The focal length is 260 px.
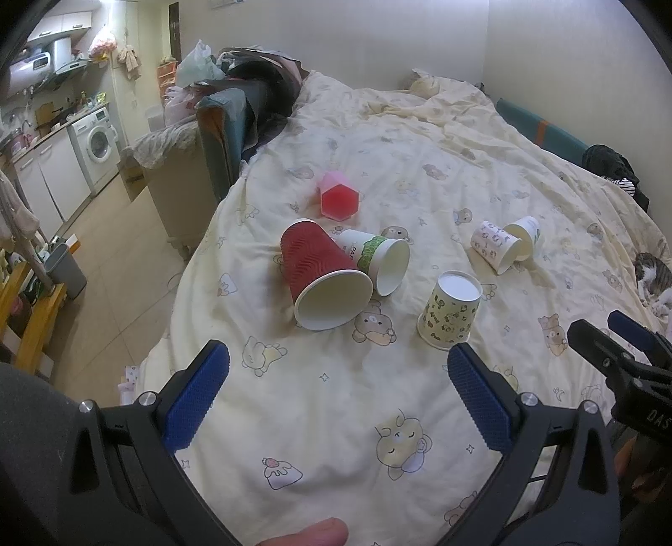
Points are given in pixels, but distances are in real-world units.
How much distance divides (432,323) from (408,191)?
325 millimetres

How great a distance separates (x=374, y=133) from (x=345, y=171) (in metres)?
0.29

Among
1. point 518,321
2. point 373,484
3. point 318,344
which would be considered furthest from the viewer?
point 518,321

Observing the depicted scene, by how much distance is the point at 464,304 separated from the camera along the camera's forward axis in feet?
0.78

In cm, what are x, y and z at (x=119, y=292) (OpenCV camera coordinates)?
(-100.2, 10.4, 87.5)

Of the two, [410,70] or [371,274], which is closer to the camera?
[371,274]

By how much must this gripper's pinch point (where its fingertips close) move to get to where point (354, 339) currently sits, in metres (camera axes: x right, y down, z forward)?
(0.019, 0.041, 0.143)

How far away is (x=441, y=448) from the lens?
18.4cm

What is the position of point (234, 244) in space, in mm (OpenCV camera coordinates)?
(-138, -34, 329)

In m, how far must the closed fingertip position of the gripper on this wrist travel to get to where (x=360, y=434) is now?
0.12

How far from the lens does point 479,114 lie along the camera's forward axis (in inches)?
38.02

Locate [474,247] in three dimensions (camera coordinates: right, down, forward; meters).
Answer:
(0.227, -0.036, 0.385)

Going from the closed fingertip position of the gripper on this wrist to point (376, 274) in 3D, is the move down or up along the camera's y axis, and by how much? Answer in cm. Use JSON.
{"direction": "up", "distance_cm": 3.0}

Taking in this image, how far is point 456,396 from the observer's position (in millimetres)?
223

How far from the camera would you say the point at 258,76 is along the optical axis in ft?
2.88

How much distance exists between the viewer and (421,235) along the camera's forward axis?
1.349 ft

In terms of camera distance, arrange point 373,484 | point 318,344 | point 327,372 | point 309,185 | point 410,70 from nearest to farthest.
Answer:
point 373,484, point 327,372, point 318,344, point 309,185, point 410,70

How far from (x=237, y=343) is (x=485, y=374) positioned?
227 millimetres

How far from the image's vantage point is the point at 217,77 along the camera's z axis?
82.1 centimetres

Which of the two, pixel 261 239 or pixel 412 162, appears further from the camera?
pixel 412 162

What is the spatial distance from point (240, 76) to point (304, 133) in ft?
2.11

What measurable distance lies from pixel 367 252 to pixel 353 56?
1.58 meters

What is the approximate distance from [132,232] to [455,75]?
90.08 inches

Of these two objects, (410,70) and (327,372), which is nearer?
(327,372)

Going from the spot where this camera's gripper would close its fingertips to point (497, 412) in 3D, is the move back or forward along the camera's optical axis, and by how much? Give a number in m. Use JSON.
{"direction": "back", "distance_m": 0.069}

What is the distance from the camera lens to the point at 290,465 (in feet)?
0.49

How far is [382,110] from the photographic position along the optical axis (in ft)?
3.44
